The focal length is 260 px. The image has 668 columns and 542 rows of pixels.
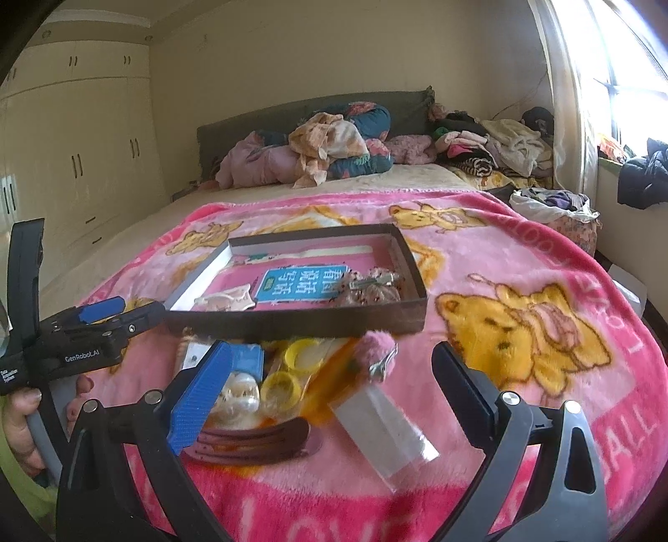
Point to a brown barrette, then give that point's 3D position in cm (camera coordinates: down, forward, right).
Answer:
(255,442), at (12.6, 15.5, -5.7)

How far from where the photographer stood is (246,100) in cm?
194.7

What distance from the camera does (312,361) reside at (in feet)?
0.70

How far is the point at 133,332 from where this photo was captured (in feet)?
0.45

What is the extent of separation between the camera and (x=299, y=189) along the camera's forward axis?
1112 mm

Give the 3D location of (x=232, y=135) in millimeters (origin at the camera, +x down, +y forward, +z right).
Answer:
(-1263, 1969, -908)

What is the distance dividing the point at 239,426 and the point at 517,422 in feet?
0.65

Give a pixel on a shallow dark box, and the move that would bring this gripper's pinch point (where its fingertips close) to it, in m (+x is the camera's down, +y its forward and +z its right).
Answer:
(292, 323), offset (0.012, 0.115, -0.039)

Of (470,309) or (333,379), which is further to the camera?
(470,309)

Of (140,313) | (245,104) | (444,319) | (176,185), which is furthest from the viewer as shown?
(176,185)

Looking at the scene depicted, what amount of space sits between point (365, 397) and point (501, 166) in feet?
5.65

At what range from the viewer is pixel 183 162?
2302 mm

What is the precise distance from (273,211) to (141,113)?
2815 millimetres

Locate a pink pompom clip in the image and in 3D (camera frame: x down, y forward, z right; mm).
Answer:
[376,350], at (60, 191, 34)

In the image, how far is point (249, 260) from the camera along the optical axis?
0.44 meters

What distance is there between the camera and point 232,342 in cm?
25.9

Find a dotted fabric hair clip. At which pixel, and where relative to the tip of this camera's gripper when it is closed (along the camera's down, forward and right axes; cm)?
(374,288), offset (-2.2, 13.7, 4.3)

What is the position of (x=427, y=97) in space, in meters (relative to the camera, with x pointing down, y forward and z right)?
(-1.438, 1.621, 0.776)

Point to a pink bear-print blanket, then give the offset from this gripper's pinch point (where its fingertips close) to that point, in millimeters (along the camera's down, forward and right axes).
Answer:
(522, 300), offset (-3, 126, 237)

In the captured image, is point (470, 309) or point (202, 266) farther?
point (202, 266)

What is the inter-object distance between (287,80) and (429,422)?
2.56 m

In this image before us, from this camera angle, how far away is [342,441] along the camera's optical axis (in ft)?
0.52
